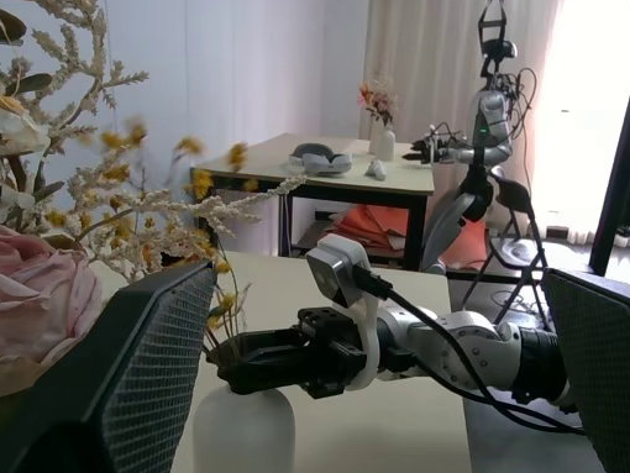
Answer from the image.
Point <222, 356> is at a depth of 0.347 m.
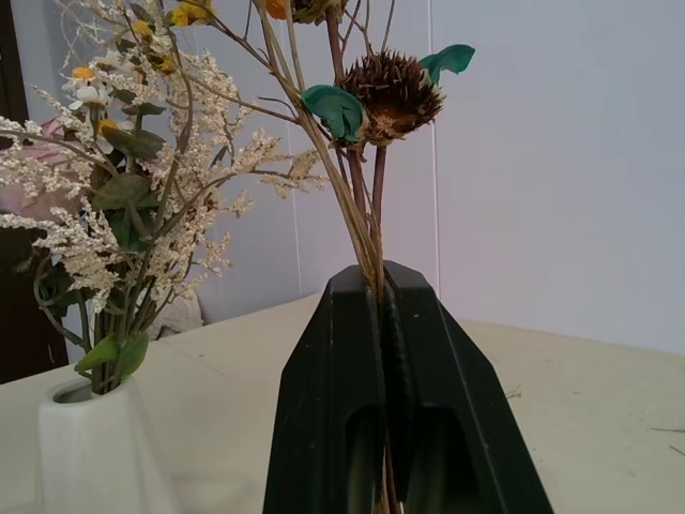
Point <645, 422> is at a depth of 0.380 m.
